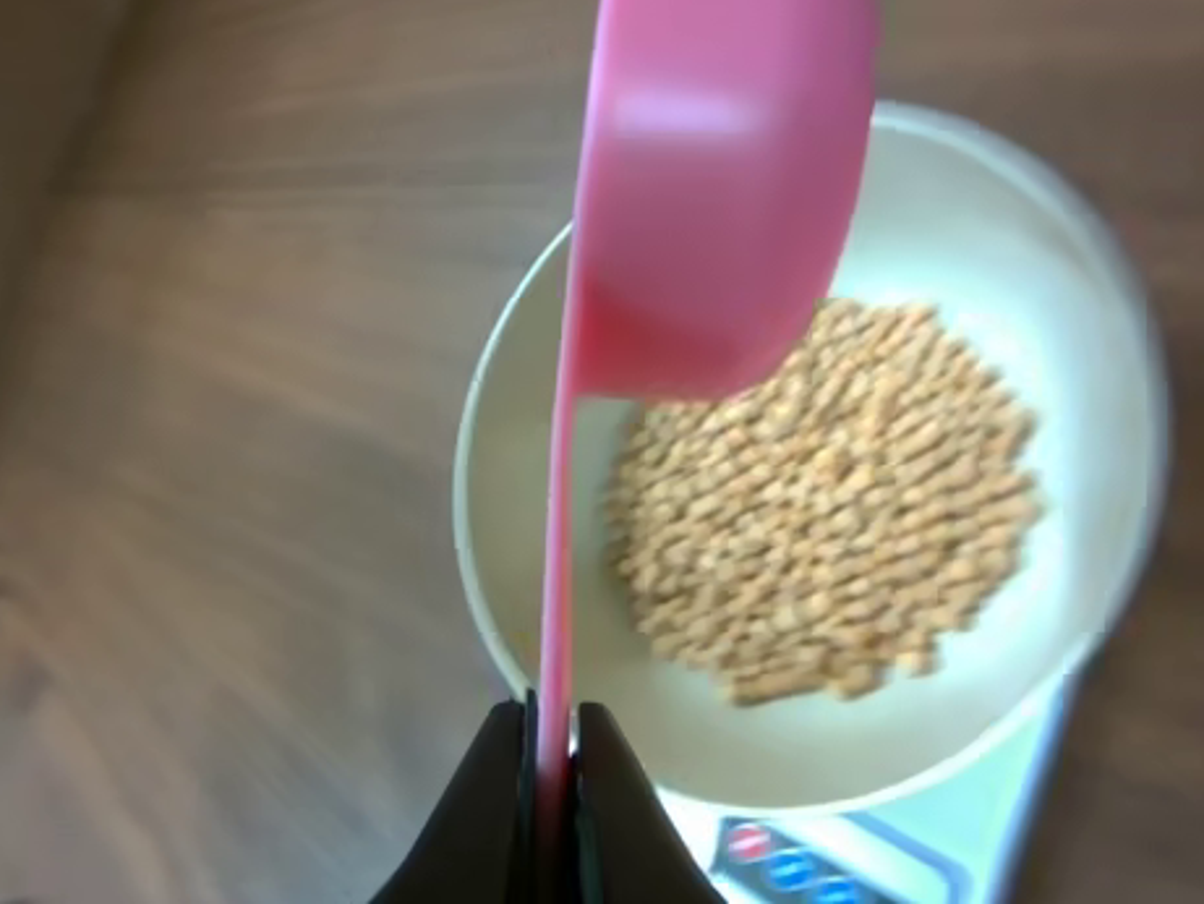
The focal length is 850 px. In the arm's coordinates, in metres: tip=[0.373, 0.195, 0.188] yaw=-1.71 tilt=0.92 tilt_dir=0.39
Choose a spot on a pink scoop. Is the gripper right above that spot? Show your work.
Pink scoop: pixel (732, 71)
Spot straight below the gripper: (867, 731)
Offset right in the image: about 0.027 m (as if seen from straight overhead; perspective puts the point's pixel left of the landing spot)
Offset up in the image: about 0.081 m
Image right, in the arm's axes = (cos(yaw), sin(yaw)) = (cos(-1.71), sin(-1.71)) = (-0.139, -0.990)
Image up, in the arm's axes = (-sin(yaw), cos(yaw)) = (0.990, -0.139)
Move = offset right * image right + offset up * image up = 0.027 * (-0.139, -0.990) + 0.081 * (0.990, -0.139) = (0.076, -0.038) m
New position = tip + move = (0.373, 0.195) + (0.076, -0.038) = (0.449, 0.157) m
Distance to move = sqrt(0.076^2 + (-0.038)^2) = 0.085 m
Lined up (within 0.02 m)? 0.085 >= 0.02, so no
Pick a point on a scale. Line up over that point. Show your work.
Scale: pixel (923, 850)
Spot straight below the gripper: (867, 731)
Offset right in the image: about 0.001 m
Offset up in the image: about -0.030 m
Image right, in the arm's axes = (cos(yaw), sin(yaw)) = (cos(-1.71), sin(-1.71)) = (-0.139, -0.990)
Image up, in the arm's axes = (-sin(yaw), cos(yaw)) = (0.990, -0.139)
Move = offset right * image right + offset up * image up = 0.001 * (-0.139, -0.990) + (-0.030) * (0.990, -0.139) = (-0.030, 0.003) m
New position = tip + move = (0.373, 0.195) + (-0.030, 0.003) = (0.343, 0.198) m
Distance to move = sqrt((-0.030)^2 + 0.003^2) = 0.030 m
Lined up to begin with (within 0.02 m)? 0.030 >= 0.02, so no
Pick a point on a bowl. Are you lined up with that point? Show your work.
Bowl: pixel (983, 241)
Spot straight below the gripper: (867, 731)
Offset right in the image: about 0.044 m
Offset up in the image: about 0.111 m
Image right, in the arm's axes = (cos(yaw), sin(yaw)) = (cos(-1.71), sin(-1.71)) = (-0.139, -0.990)
Image up, in the arm's axes = (-sin(yaw), cos(yaw)) = (0.990, -0.139)
Move = offset right * image right + offset up * image up = 0.044 * (-0.139, -0.990) + 0.111 * (0.990, -0.139) = (0.104, -0.059) m
New position = tip + move = (0.373, 0.195) + (0.104, -0.059) = (0.477, 0.136) m
Distance to move = sqrt(0.104^2 + (-0.059)^2) = 0.120 m
Lined up (within 0.02 m)? 0.120 >= 0.02, so no
